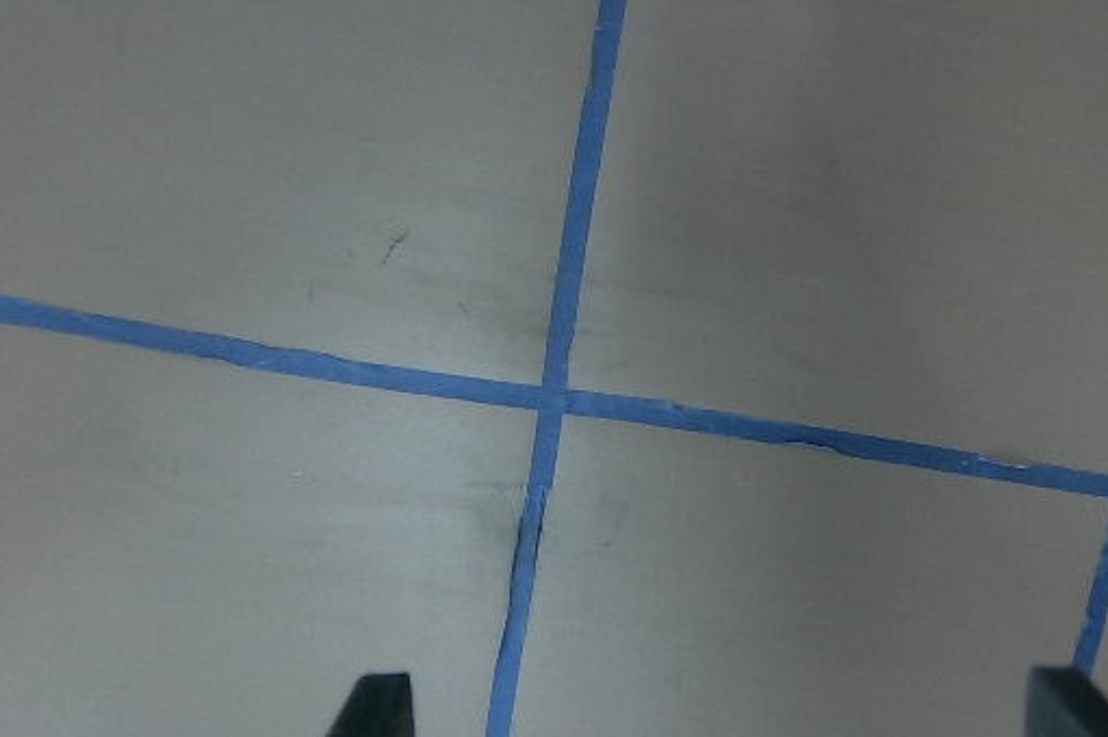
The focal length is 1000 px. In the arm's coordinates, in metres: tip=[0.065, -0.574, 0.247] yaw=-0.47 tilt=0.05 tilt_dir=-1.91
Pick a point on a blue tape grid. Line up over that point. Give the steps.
Blue tape grid: pixel (554, 399)
Where the gripper would land: (661, 379)
Gap right in the picture: about -0.044 m
Gap up in the picture: about -0.008 m
Picture right, in the arm's axes = (cos(yaw), sin(yaw)) = (cos(-0.47), sin(-0.47)) = (0.892, -0.453)
Picture up, in the arm's axes = (-sin(yaw), cos(yaw)) = (0.453, 0.892)
Move = gap right * picture right + gap up * picture up = -0.044 * (0.892, -0.453) + (-0.008) * (0.453, 0.892) = (-0.043, 0.013) m
Goal = tip + move = (0.065, -0.574) + (-0.043, 0.013) = (0.022, -0.561) m
Length of the move = sqrt((-0.043)^2 + 0.013^2) = 0.045 m
Already lined up (within 0.02 m)? 0.045 >= 0.02, so no
